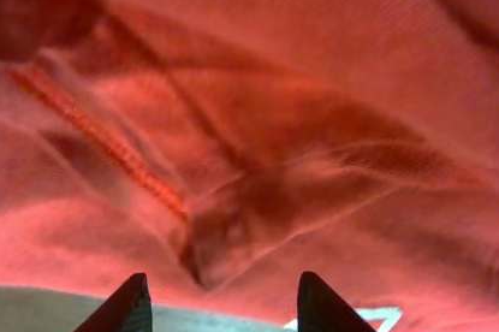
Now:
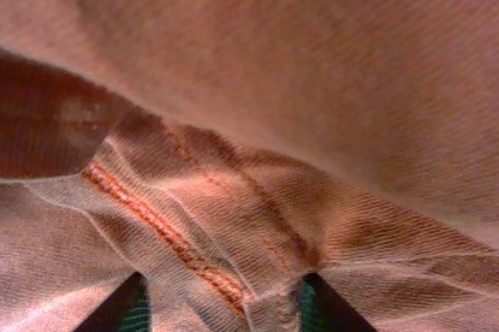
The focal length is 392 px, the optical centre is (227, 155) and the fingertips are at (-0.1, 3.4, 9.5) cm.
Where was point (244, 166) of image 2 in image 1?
[168, 70]
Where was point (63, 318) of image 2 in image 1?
[17, 245]
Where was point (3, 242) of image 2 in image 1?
out of view
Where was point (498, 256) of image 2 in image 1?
[400, 143]
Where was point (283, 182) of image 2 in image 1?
[204, 85]
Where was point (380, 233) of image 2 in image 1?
[298, 131]
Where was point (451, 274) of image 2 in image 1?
[364, 162]
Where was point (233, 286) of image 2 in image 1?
[174, 193]
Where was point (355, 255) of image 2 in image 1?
[279, 153]
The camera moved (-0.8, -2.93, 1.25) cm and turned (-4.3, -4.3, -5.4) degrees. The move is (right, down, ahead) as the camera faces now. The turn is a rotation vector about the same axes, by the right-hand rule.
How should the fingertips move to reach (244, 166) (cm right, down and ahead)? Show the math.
In image 1: (168, 70)
Lens distortion: small
Corrected for the turn = (168, 70) rotated by (4.3, 4.3, 5.4) degrees = (207, 36)
Shift in y = 36 - 166 = -130 px
Pixels from centre = 36 - 155 = -119 px
Depth = (focal length * move down - pixels from centre * move ahead) / shift = (392 * (-2.93) - (-119) * 1.25) / (-130) = (-1148.56 - (-148.75)) / (-130) = -999.81 / (-130) = 7.7 cm
Right of the camera = (x - centre x) * depth / focal length = (244 - 227) * 7.7 / 392 = 0.3 cm
Down from the camera = (y - centre y) * depth / focal length = (166 - 155) * 7.7 / 392 = 0.2 cm
From the fingertips = (right, down, depth) - fingertips = (0.3, 0.2, 7.7) - (-0.1, 3.4, 9.5) = (0.4, -3.2, -1.8) cm
Between the fingers? no
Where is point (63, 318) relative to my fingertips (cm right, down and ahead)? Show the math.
In image 1: (17, 245)
Lens distortion: small
Corrected for the turn = (17, 245) rotated by (4.3, 4.3, 5.4) degrees = (50, 194)
Shift in y = 194 - 318 = -124 px
Pixels from centre = 194 - 155 = 39 px
Depth = (focal length * move down - pixels from centre * move ahead) / shift = (392 * (-2.93) - 39 * 1.25) / (-124) = (-1148.56 - 48.75) / (-124) = -1197.31 / (-124) = 9.7 cm
Right of the camera = (x - centre x) * depth / focal length = (63 - 227) * 9.7 / 392 = -4.1 cm
Down from the camera = (y - centre y) * depth / focal length = (318 - 155) * 9.7 / 392 = 4.0 cm
From the fingertips = (right, down, depth) - fingertips = (-4.1, 4.0, 9.7) - (-0.1, 3.4, 9.5) = (-4.0, 0.6, 0.2) cm
Between the fingers? maybe
